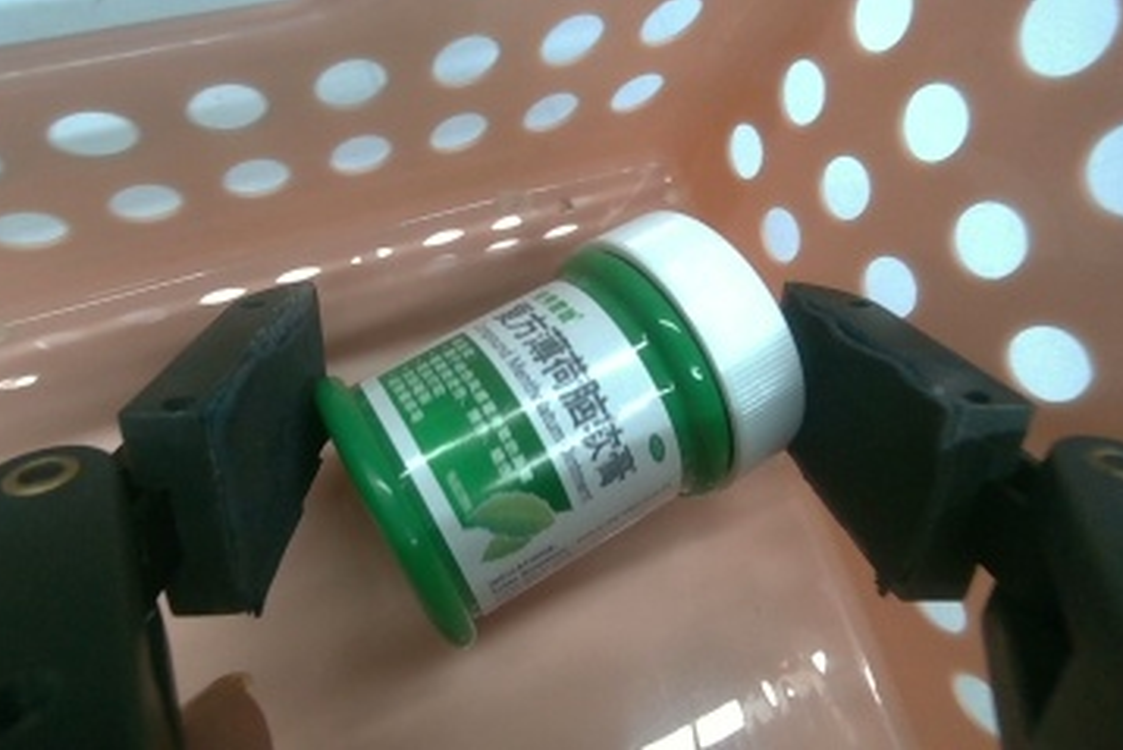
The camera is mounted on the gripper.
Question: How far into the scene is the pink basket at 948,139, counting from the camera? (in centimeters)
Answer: 7.8 cm

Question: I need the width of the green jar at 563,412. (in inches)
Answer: 1.2 in

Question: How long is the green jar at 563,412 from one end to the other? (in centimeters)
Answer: 5.1 cm

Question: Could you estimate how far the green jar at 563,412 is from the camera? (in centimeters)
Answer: 7.4 cm

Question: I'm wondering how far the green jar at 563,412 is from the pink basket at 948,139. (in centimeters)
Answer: 5.5 cm

